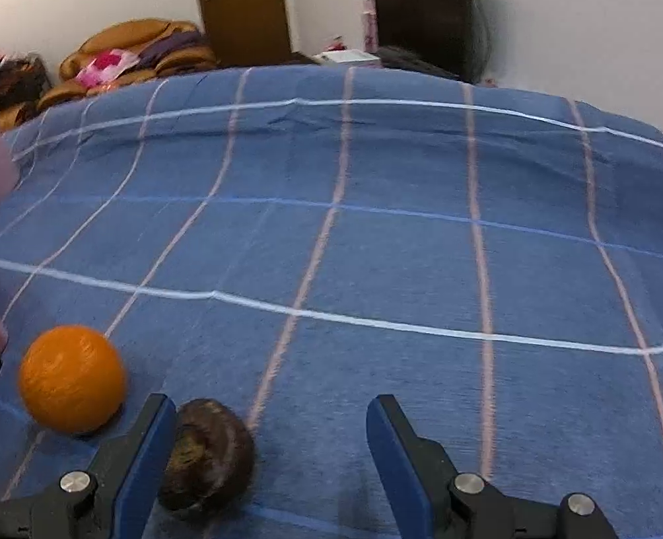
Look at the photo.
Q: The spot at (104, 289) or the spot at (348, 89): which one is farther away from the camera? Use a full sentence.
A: Comparing how far the spot at (104, 289) and the spot at (348, 89) are from the camera, the farther is the spot at (348, 89).
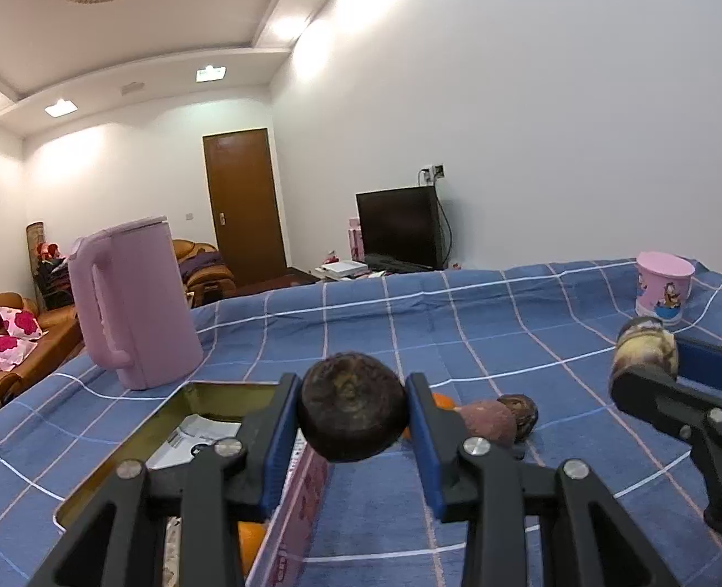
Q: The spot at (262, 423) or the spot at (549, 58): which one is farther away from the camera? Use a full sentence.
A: Comparing how far the spot at (262, 423) and the spot at (549, 58) are from the camera, the farther is the spot at (549, 58).
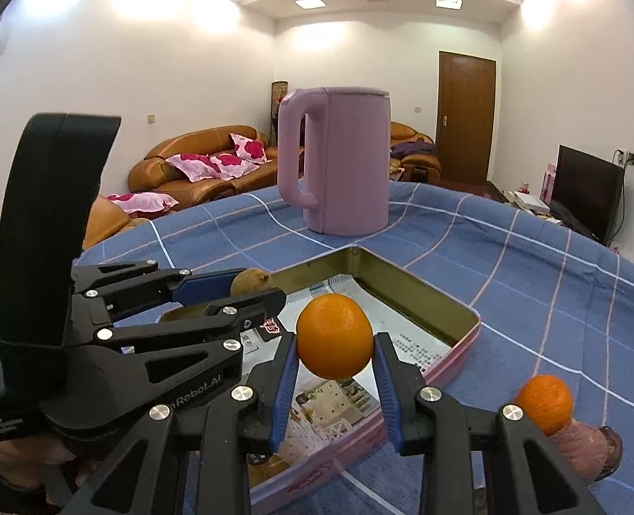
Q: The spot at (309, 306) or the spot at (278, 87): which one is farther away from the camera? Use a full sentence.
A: Comparing how far the spot at (309, 306) and the spot at (278, 87) are from the camera, the farther is the spot at (278, 87).
